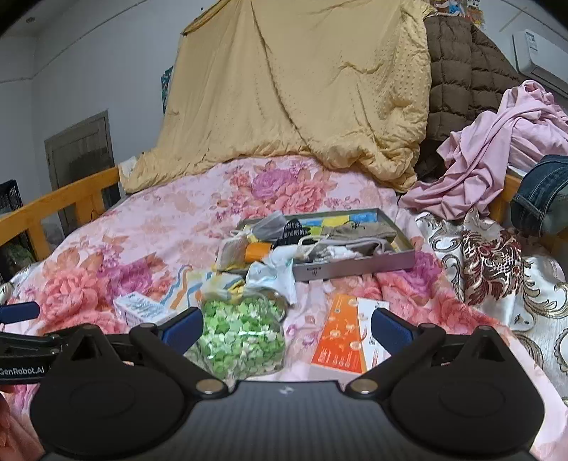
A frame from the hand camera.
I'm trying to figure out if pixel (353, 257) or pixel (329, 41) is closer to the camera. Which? Pixel (353, 257)
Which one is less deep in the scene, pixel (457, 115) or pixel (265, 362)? Pixel (265, 362)
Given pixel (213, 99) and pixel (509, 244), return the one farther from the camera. Pixel (213, 99)
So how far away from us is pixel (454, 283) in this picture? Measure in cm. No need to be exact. ~35 cm
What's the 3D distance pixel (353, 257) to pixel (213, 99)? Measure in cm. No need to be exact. ~97 cm
